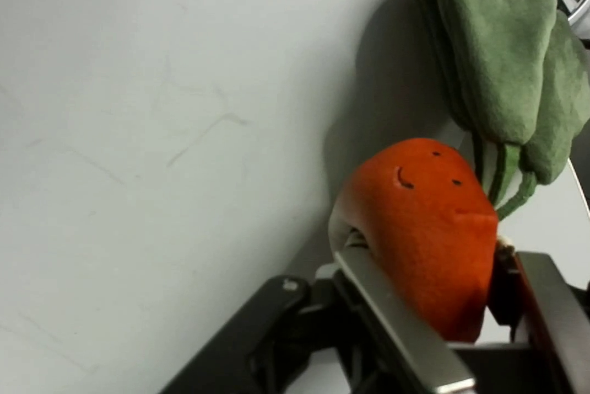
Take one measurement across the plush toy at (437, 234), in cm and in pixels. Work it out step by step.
Real size ≈ 5.9 cm
Opposite edges: (356, 170), (492, 278)
Size in the image = √((492 − 356)² + (278 − 170)²) = 174 px
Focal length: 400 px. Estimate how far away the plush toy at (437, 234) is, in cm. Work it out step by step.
Distance from the camera = focal length × real size / size in the image = 400 × 5.9 / 174 = 13.6 cm
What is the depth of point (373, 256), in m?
0.132
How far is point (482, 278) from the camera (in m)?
0.127
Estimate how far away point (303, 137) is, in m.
0.191
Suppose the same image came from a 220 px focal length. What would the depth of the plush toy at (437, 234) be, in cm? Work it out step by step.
Distance from the camera = focal length × real size / size in the image = 220 × 5.9 / 174 = 7.5 cm
